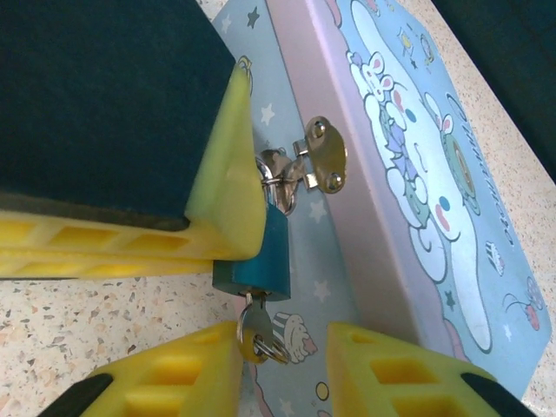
[INFO] the key @ (252, 330) z-depth: 8.5 centimetres
[INFO] the surface at (347, 83) or the surface at (53, 152) nearer camera: the surface at (53, 152)
[INFO] farther item, the surface at (340, 112) vs the surface at (451, 52): the surface at (451, 52)
